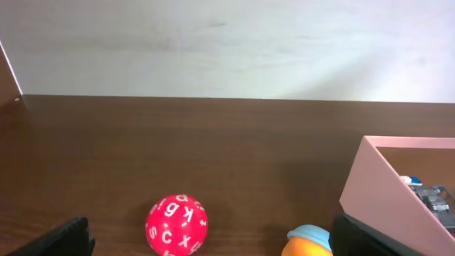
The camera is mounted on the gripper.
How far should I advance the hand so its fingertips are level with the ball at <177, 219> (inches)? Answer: 4.4
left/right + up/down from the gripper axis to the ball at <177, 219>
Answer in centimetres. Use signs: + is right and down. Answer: (-3.4, 10.1)
